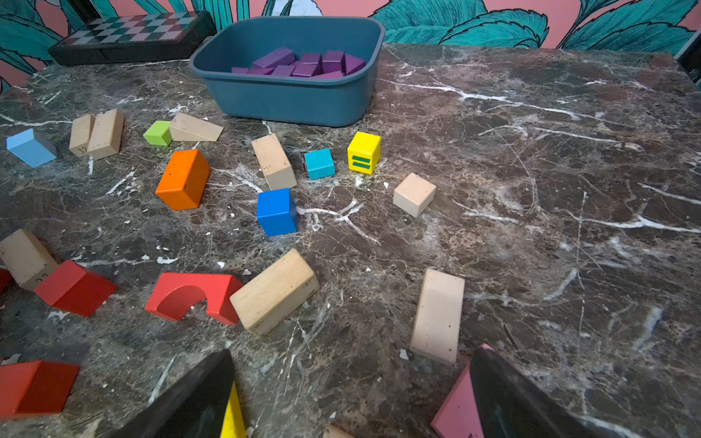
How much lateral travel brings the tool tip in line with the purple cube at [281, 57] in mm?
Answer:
left 106
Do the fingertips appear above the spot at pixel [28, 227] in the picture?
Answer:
no
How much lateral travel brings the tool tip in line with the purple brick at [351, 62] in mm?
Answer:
right 3
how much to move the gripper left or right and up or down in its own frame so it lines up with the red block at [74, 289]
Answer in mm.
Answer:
left 224; down 44
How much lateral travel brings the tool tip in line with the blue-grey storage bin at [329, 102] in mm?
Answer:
left 23
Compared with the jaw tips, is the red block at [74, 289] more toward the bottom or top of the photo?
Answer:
top
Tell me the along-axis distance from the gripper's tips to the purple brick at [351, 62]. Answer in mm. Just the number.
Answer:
350
